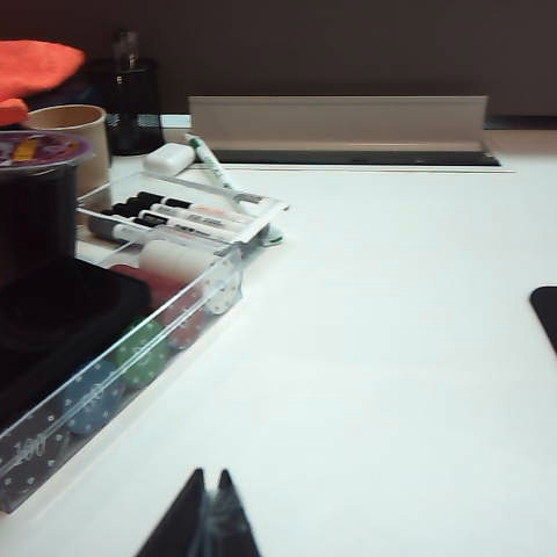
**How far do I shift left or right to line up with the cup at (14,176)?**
13 cm left, more or less.

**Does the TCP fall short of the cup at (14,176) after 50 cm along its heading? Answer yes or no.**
no

